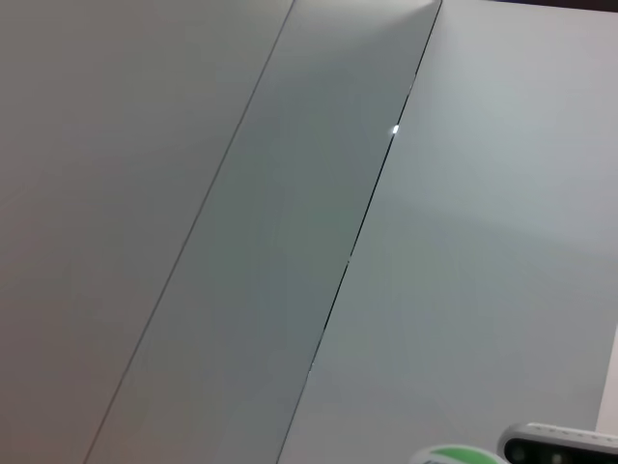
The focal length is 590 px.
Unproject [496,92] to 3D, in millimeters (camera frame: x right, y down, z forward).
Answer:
(330, -242, 1008)

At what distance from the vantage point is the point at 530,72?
1.005 m

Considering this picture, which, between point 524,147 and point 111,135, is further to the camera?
point 524,147

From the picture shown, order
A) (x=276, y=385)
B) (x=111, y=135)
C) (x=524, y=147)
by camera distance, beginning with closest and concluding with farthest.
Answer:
(x=111, y=135) < (x=276, y=385) < (x=524, y=147)

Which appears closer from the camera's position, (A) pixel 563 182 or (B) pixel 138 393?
(B) pixel 138 393

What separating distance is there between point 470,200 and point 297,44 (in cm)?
41.2

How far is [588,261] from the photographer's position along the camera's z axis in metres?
0.870

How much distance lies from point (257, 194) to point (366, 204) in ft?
1.104

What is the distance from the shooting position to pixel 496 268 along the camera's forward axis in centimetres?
89.9

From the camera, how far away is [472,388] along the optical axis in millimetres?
845

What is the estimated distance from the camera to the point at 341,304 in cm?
94.3

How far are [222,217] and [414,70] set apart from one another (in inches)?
22.89

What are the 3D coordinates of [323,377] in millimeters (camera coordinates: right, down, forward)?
(33, 220, 907)

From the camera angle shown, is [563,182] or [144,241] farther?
[563,182]

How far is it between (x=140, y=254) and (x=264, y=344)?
0.935 ft

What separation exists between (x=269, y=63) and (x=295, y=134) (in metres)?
0.106

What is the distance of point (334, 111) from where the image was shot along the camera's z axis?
0.810 metres

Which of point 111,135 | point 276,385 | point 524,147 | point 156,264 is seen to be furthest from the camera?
point 524,147

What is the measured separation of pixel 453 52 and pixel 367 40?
276 millimetres

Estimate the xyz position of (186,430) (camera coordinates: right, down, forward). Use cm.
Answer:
(-12.7, 21.6, 65.2)

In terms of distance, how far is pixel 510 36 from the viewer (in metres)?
1.041

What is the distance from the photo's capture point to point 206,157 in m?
0.587

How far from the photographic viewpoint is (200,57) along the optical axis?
551 mm
